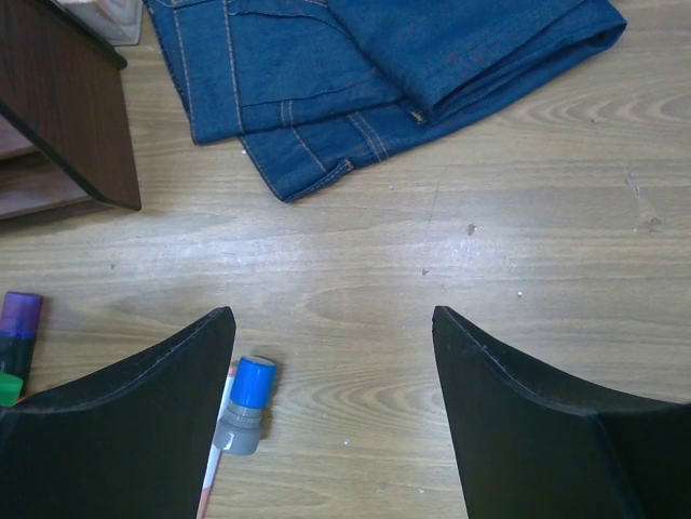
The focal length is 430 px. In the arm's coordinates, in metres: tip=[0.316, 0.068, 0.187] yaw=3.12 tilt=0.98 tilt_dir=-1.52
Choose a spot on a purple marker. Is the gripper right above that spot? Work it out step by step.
Purple marker: pixel (23, 307)
Going straight down, the gripper lands at: (362, 311)
Error right in the image ≈ -0.265 m
Error up in the image ≈ 0.004 m
Image right, in the arm's axes = (cos(yaw), sin(yaw)) = (cos(3.12), sin(3.12)) = (-1.000, 0.022)
Image up, in the arm's axes = (-sin(yaw), cos(yaw)) = (-0.022, -1.000)
Move = error right × image right + error up × image up = -0.265 × (-1.000, 0.022) + 0.004 × (-0.022, -1.000) = (0.265, -0.010) m
Goal = tip + move = (0.316, 0.068) + (0.265, -0.010) = (0.581, 0.058) m
Length of the move = √(0.265² + (-0.010)²) = 0.265 m
Lined up (within 0.02 m)? 0.265 ≥ 0.02, so no
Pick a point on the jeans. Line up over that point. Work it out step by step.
Jeans: pixel (327, 89)
Going straight down, the gripper lands at: (362, 311)
Error right in the image ≈ -0.024 m
Error up in the image ≈ 0.166 m
Image right, in the arm's axes = (cos(yaw), sin(yaw)) = (cos(3.12), sin(3.12)) = (-1.000, 0.022)
Image up, in the arm's axes = (-sin(yaw), cos(yaw)) = (-0.022, -1.000)
Move = error right × image right + error up × image up = -0.024 × (-1.000, 0.022) + 0.166 × (-0.022, -1.000) = (0.020, -0.167) m
Goal = tip + move = (0.316, 0.068) + (0.020, -0.167) = (0.336, -0.099) m
Length of the move = √(0.020² + (-0.167)²) = 0.168 m
Already lined up (within 0.02 m)? 0.168 ≥ 0.02, so no
